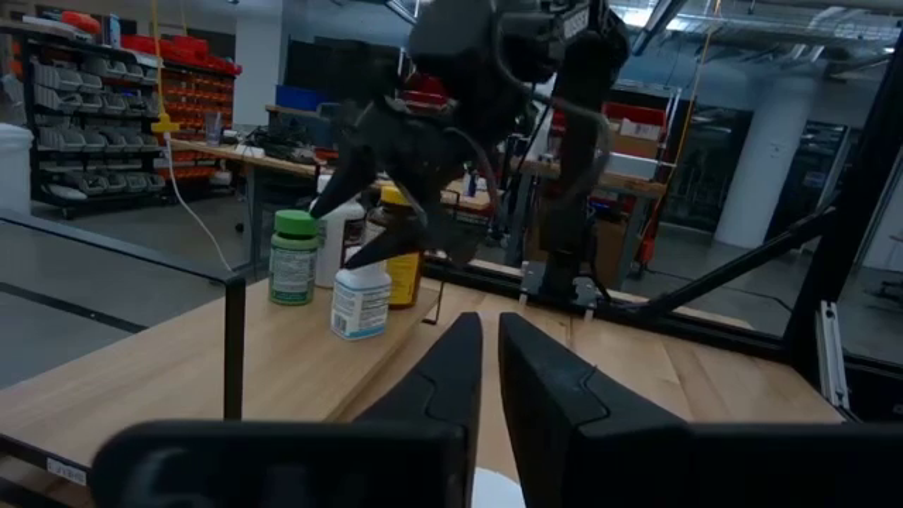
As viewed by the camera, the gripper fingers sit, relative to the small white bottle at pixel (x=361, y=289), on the right.
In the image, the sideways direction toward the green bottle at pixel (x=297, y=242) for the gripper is left.
